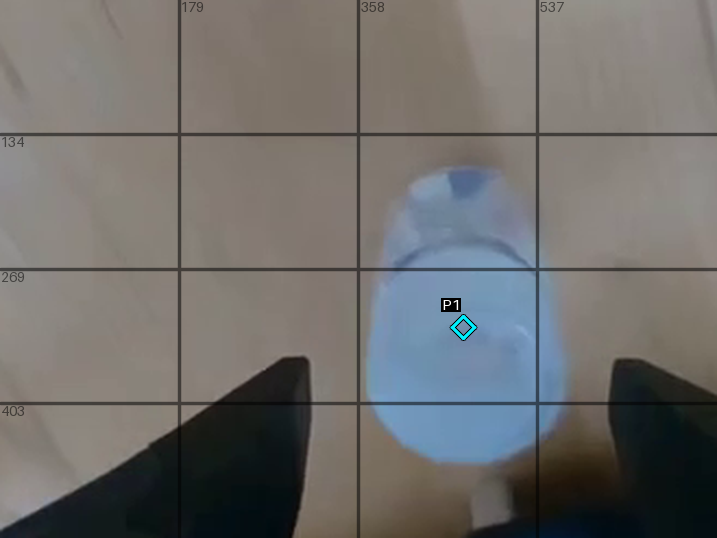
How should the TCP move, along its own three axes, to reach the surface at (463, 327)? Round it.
Left 0cm, up 1cm, back 0cm.

